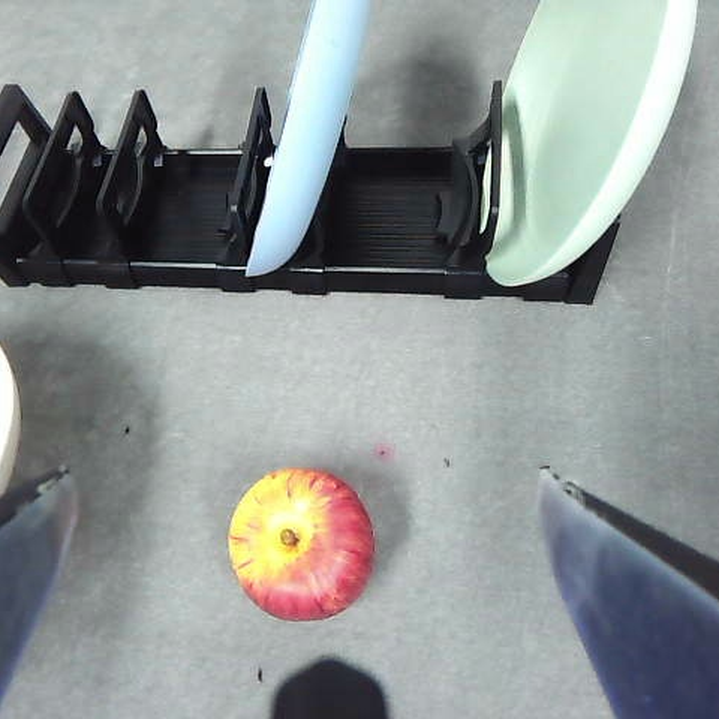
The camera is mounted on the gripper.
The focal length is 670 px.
(1) Determine whether the rack at column 192, row 225 is positioned to the right of the gripper in the frame. True or false?
Solution: false
(2) Which direction and how far sideways to align the fingertips with the apple at column 298, row 544? Report lengths in centimeters. Just the number. Use signs: + is right.
Solution: -1
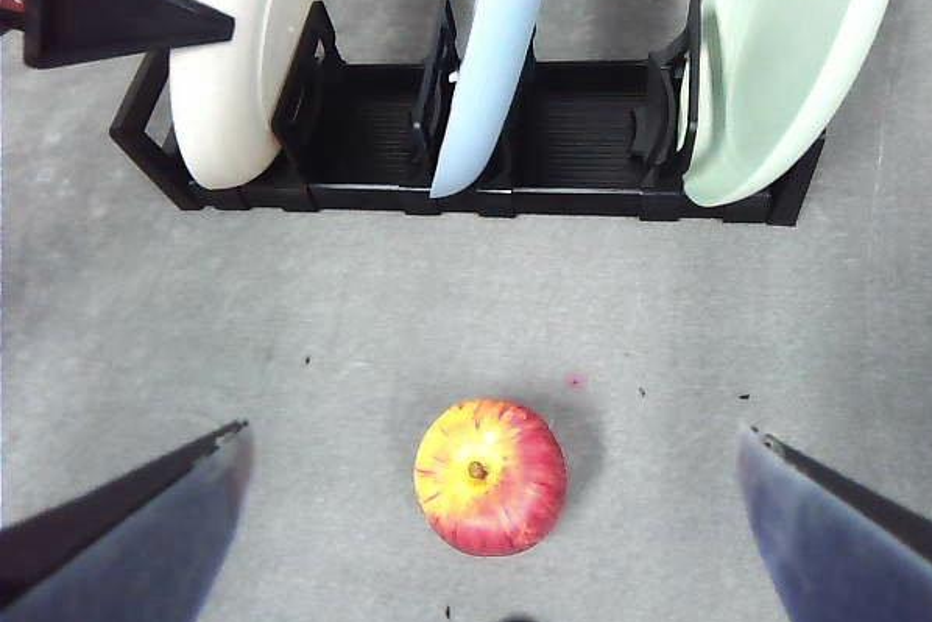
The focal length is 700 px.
(3) Determine whether the yellow plate at column 240, row 58 is positioned to the right of the gripper in the frame. True or false?
Solution: false
(4) Which direction and how far sideways to align the fingertips with the rack at column 577, row 120? Report lengths in centimeters. Just the number. Positive means right.
Solution: 4
